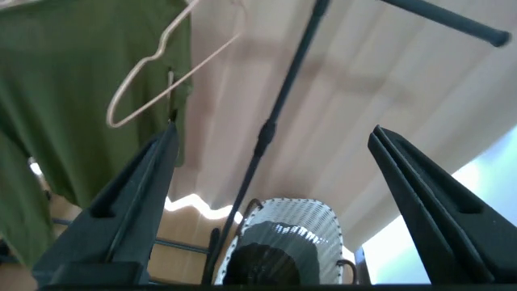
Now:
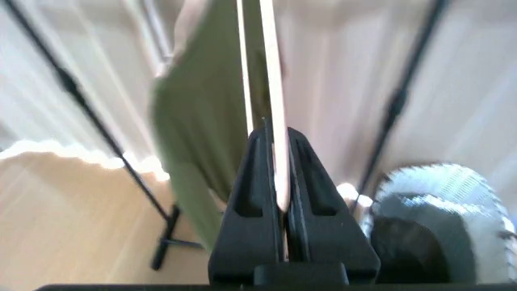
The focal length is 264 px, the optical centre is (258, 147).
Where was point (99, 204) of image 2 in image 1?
out of view
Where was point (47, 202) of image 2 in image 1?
out of view
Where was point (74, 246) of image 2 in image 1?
out of view
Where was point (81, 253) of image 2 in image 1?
out of view
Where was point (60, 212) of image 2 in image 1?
out of view
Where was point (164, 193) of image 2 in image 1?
hidden
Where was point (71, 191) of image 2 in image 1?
out of view
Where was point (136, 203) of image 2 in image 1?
out of view
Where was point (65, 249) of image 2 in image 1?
out of view
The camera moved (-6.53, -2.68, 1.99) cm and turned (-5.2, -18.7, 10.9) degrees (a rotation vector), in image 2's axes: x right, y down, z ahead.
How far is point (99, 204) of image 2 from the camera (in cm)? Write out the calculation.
Same point in image 1: out of view, so can't triangulate
Estimated depth: about 125.0 cm
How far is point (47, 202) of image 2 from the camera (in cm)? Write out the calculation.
Same point in image 1: out of view, so can't triangulate
Estimated depth: about 127.4 cm
